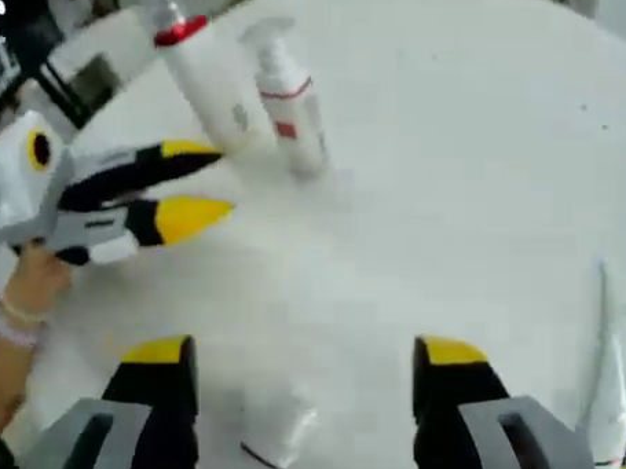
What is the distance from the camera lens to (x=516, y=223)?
0.576ft

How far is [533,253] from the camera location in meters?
0.163

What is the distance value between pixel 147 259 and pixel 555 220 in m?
0.333

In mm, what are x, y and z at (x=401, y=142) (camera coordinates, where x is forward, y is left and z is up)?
(228, -74, 76)

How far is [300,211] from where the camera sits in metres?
0.215

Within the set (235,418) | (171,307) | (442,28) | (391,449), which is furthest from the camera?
(442,28)

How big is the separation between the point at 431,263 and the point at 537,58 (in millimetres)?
353

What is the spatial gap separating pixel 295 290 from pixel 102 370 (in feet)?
0.606

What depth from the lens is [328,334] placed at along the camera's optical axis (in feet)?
0.563

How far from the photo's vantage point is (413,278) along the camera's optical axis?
0.177 meters

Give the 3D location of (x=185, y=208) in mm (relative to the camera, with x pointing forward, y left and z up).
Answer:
(169, 79, 15)

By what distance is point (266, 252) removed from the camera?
205 millimetres

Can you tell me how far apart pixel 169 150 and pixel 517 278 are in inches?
10.44

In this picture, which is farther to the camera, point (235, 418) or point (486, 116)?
point (486, 116)

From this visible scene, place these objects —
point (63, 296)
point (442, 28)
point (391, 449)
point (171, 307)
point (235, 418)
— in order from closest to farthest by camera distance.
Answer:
point (391, 449)
point (235, 418)
point (171, 307)
point (63, 296)
point (442, 28)

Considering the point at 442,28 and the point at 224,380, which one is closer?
the point at 224,380

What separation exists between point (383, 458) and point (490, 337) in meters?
0.097

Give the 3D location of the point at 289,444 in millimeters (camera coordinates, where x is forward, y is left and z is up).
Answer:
(143, 13, -128)

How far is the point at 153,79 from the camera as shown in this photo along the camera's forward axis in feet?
1.329

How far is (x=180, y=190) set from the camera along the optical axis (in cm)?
25.2

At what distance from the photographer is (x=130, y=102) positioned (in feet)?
1.253

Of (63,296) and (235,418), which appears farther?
(63,296)

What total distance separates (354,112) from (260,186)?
113 mm
